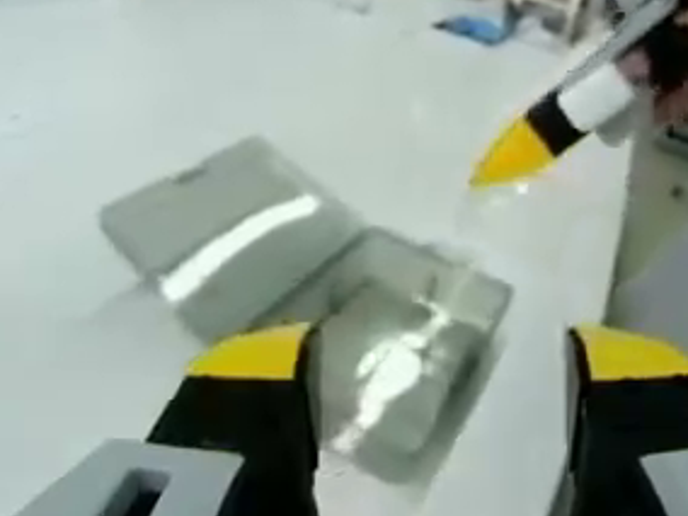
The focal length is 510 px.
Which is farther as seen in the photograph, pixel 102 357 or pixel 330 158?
pixel 330 158

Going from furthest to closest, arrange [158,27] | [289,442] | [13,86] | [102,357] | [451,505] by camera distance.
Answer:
[158,27], [13,86], [102,357], [451,505], [289,442]

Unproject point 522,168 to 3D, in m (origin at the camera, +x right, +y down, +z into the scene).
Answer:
(0.087, -0.042, 0.241)

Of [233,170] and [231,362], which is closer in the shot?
[231,362]

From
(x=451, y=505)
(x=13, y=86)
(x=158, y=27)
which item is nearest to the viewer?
(x=451, y=505)

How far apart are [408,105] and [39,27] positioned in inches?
25.48

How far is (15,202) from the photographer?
399 millimetres

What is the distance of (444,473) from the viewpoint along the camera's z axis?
0.950 ft

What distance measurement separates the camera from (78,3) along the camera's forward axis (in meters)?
0.844

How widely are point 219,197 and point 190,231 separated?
1.60 inches

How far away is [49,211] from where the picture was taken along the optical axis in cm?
40.2

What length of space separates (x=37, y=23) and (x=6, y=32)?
0.255 feet

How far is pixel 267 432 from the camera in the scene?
0.264 ft

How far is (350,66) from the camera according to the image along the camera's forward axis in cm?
80.1

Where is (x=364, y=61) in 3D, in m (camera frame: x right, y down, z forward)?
(0.031, -0.331, 0.831)

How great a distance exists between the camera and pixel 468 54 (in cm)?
97.0

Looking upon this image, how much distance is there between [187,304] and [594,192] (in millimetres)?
498

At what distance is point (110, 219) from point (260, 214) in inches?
4.46

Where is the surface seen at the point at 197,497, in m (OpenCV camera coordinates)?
(-0.021, 0.034, 0.064)

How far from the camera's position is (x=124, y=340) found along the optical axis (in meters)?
0.327

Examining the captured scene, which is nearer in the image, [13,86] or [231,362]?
[231,362]

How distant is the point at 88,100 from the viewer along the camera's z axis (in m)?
0.562

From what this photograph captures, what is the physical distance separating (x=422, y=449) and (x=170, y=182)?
0.789 ft
